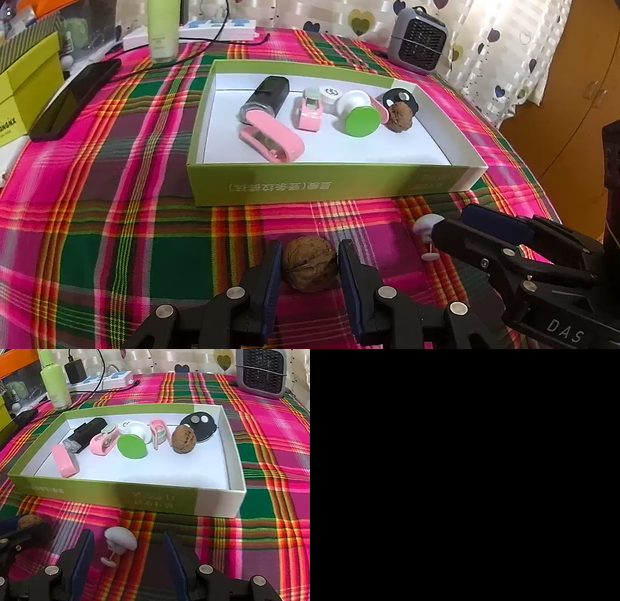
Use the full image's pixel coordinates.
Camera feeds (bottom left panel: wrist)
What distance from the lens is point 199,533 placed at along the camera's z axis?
0.143 m

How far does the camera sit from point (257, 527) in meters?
0.139

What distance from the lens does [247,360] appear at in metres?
0.299

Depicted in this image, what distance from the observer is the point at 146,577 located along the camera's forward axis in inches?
4.76

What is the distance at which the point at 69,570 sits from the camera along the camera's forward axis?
0.228 feet

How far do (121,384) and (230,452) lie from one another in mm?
342

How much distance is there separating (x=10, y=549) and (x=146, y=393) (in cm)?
36.4

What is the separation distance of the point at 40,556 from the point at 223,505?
0.164 m

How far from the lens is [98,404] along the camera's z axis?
1.124ft

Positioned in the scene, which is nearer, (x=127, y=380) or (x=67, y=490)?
(x=67, y=490)

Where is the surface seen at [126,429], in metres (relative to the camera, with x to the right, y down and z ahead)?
(-0.033, -0.055, 0.215)

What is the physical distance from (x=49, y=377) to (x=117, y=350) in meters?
0.272

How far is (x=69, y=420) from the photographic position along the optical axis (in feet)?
0.890

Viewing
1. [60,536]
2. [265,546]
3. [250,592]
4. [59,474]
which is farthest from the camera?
[59,474]

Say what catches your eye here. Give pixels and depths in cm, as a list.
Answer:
- small white mushroom-shaped hook [120,543]: 12.2 cm
- green-and-white cap [132,446]: 20.0 cm
- grey heater [261,366]: 29.2 cm

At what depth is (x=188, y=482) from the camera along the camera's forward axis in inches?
7.17

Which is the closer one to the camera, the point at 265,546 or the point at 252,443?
the point at 265,546

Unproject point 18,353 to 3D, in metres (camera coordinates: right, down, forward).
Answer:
(-0.396, -0.395, 0.367)
